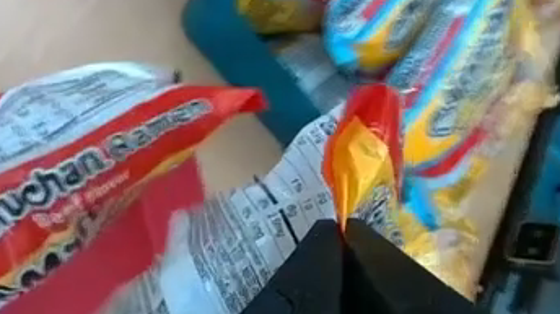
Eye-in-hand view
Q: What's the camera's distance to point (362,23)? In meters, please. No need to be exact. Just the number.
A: 0.24
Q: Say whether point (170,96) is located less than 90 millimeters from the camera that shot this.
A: no
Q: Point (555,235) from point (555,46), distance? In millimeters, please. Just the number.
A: 254
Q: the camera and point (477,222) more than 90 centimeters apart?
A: no
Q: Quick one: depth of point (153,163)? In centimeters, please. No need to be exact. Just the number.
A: 18
